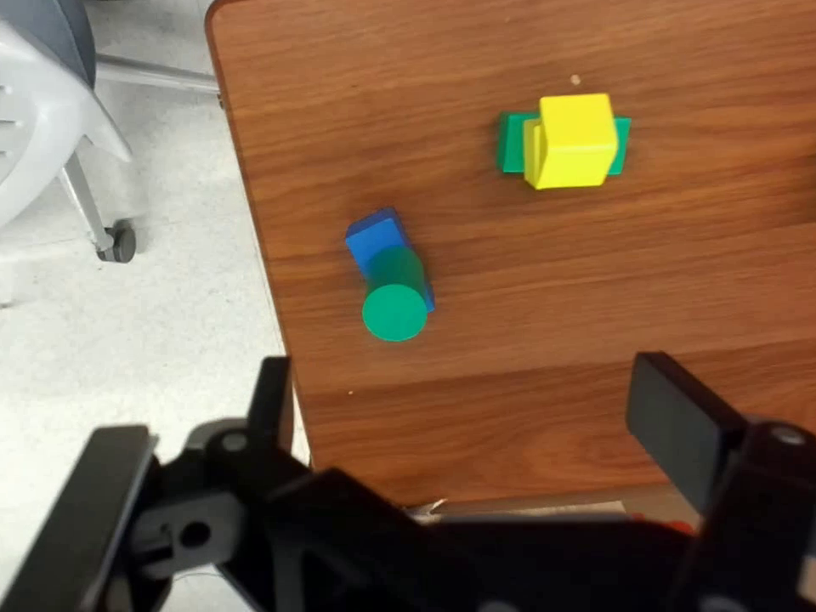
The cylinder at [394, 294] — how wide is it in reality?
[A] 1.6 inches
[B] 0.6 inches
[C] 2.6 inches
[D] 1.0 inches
D
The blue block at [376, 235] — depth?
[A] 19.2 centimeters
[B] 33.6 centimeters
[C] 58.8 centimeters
B
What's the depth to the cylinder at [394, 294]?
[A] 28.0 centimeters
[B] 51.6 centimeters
A
